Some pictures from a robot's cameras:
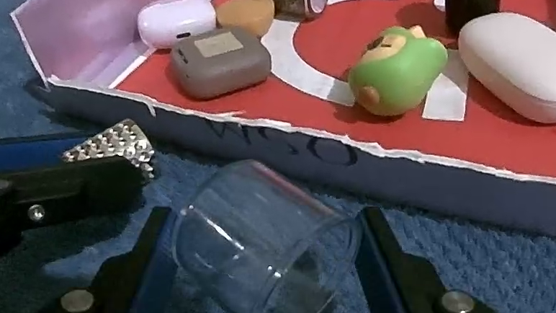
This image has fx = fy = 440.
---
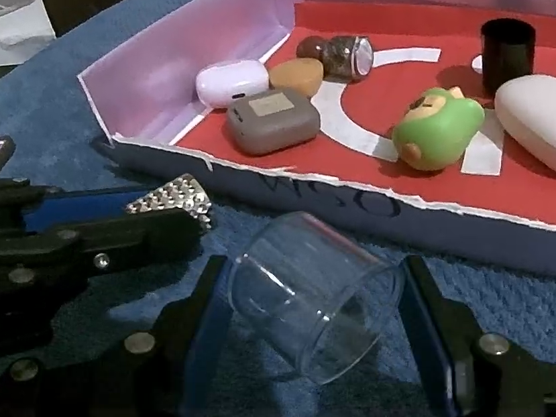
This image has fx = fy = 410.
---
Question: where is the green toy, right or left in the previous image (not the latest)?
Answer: right

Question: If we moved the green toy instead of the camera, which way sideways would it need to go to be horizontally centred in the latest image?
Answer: left

